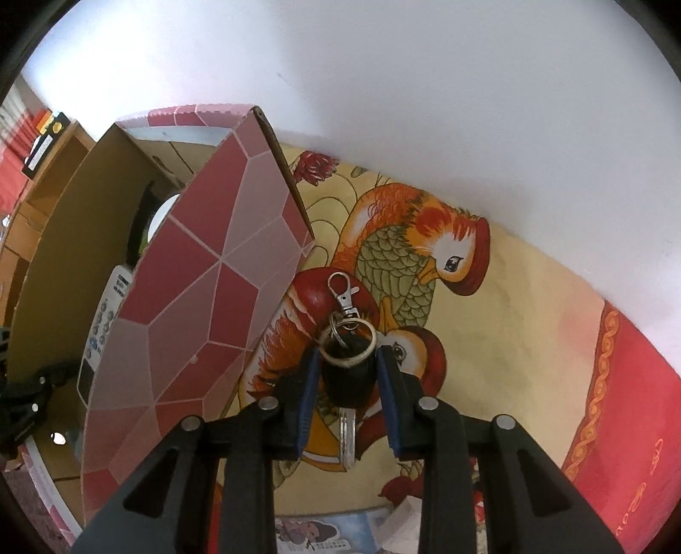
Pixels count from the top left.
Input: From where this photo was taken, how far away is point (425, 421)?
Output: about 72 mm
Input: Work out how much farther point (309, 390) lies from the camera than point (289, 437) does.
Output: about 22 mm
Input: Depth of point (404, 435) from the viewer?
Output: about 68 mm
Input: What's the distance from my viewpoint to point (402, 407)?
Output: about 80 mm
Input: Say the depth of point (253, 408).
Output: about 78 mm
